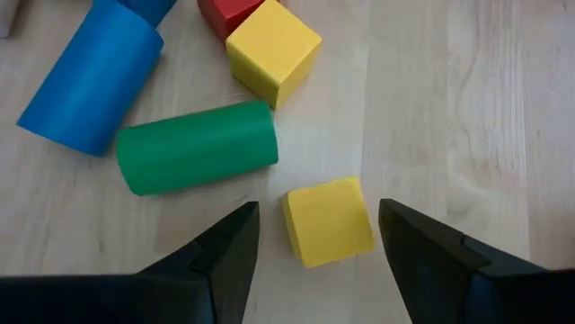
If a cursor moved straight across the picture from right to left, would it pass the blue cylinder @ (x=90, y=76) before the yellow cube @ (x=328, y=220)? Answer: no
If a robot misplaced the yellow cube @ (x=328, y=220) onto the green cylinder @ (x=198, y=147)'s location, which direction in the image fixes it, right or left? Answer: right
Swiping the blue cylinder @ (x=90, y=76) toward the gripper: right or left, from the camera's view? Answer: right
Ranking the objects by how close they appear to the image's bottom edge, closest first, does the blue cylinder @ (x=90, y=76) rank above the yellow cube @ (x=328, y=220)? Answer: no
